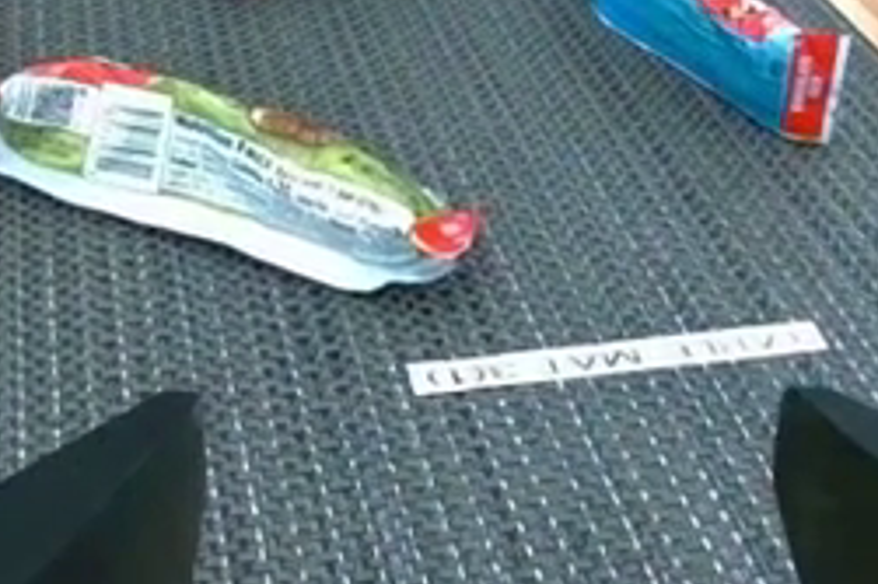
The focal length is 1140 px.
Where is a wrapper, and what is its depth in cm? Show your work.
Pixel: (120, 138)
Edge pixels: (201, 237), (244, 104)
Span in the image = sqrt((244 - 201)**2 + (237 - 104)**2) = 140 px
Real span ~ 3.5 cm
Depth = focal length * real span / span in the image = 1140 * 3.5 / 140 = 28.5 cm
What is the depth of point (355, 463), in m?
0.236
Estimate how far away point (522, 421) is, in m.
0.249
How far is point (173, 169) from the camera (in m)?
0.279
